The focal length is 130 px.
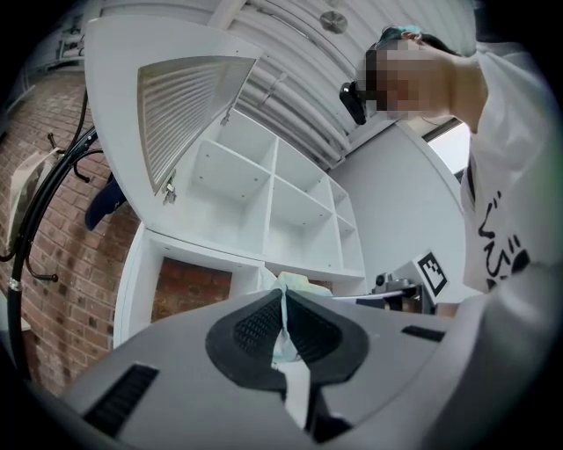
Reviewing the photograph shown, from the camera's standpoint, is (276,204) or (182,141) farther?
(276,204)

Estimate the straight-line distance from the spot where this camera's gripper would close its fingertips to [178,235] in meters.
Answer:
0.260

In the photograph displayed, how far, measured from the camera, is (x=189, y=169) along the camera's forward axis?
367 millimetres

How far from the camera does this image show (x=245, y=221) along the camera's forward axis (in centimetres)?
55.0

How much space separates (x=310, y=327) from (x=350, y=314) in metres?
0.029

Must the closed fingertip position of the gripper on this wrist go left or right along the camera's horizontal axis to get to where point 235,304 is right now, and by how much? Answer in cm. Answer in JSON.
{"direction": "left", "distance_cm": 3.8}

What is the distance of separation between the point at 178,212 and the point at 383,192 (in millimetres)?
1500

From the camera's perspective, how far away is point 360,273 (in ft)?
2.227

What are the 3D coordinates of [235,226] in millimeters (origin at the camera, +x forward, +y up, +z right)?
(589, -6, -211)

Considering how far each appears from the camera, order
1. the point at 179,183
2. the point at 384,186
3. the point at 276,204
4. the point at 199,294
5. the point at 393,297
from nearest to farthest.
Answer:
1. the point at 393,297
2. the point at 179,183
3. the point at 199,294
4. the point at 276,204
5. the point at 384,186

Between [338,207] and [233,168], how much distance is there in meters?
0.855

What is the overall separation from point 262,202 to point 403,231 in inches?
42.84

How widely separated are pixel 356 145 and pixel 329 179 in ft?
3.315

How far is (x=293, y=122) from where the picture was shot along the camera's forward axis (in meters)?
1.045

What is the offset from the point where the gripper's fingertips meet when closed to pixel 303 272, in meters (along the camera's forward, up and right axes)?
(0.370, -0.124, 0.073)

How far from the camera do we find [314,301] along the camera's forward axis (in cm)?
8.4

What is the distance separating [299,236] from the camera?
0.819 metres

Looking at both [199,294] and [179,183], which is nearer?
[179,183]

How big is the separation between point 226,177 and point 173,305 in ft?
1.784

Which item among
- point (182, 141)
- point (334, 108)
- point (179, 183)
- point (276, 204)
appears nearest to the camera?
point (182, 141)

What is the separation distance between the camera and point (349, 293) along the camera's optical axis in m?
0.740

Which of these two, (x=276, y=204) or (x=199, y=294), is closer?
(x=199, y=294)

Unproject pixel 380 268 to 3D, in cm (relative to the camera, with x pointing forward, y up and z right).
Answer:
(89.3, -35.0, 79.2)

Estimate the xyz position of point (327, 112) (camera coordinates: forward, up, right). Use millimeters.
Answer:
(1231, 1309, 538)

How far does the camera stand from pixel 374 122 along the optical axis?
112.6cm

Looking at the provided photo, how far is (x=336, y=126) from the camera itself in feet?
4.448

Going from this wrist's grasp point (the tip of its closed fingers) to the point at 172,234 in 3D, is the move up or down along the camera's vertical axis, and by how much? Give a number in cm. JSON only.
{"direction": "up", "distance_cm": 3.4}
